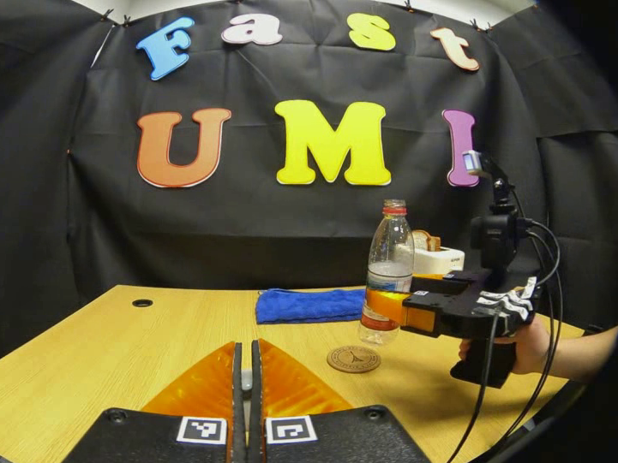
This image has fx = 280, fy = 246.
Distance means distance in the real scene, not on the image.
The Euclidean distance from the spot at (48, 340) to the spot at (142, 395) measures twenty-four centimetres.
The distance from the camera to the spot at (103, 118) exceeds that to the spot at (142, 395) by thirty-eight centimetres.
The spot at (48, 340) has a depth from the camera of twenty-six centimetres.
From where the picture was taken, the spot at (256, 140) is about seventy-one centimetres away.
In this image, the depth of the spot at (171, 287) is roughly sixty-nine centimetres.
